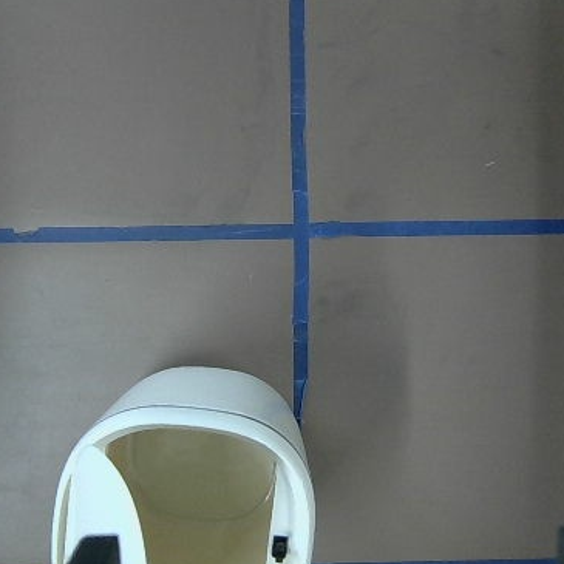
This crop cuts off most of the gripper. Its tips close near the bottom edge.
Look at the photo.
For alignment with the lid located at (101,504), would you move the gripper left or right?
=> Left
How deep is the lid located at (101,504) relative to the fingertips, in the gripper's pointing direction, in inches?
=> Approx. 6.3 inches
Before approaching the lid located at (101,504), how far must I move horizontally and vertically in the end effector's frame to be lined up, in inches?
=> 3.7 inches left, 2.2 inches down
